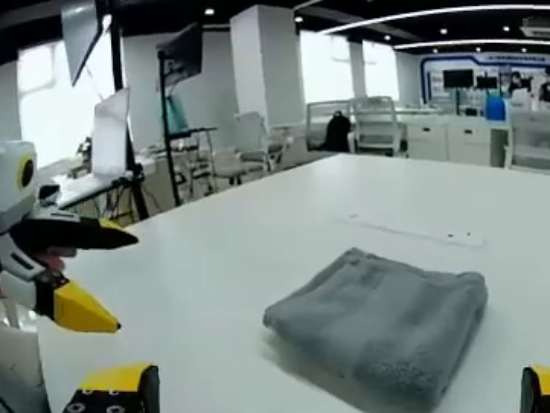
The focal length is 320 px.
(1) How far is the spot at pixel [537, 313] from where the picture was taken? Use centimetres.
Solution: About 25.4 cm
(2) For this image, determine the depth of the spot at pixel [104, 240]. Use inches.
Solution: About 10.1 in
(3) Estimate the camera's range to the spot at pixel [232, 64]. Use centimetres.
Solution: About 517.6 cm
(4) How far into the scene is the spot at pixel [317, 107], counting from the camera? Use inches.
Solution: About 127.3 in
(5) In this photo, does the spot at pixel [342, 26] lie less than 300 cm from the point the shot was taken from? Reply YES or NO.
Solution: NO
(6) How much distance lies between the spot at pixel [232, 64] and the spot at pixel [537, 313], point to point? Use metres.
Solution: About 5.645 m
